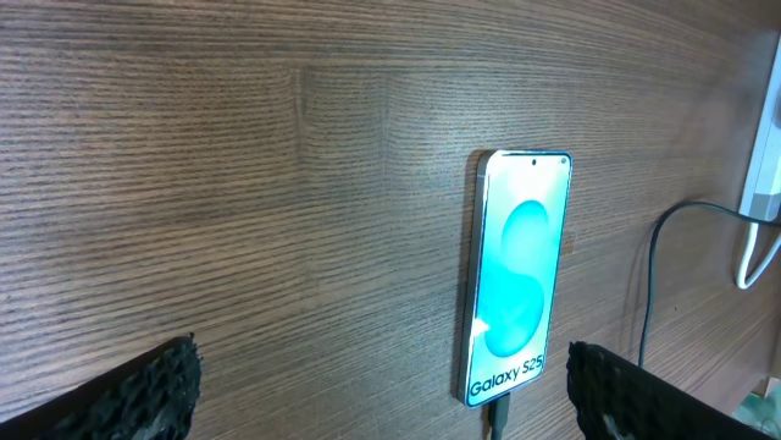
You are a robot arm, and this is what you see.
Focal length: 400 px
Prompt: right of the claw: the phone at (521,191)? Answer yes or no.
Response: Yes.

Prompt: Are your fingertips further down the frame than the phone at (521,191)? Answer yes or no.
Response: Yes.

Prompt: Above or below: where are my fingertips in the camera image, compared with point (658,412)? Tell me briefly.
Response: The fingertips appear above point (658,412) in the camera image.

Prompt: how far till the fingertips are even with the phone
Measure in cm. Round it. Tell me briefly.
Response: 12cm forward.

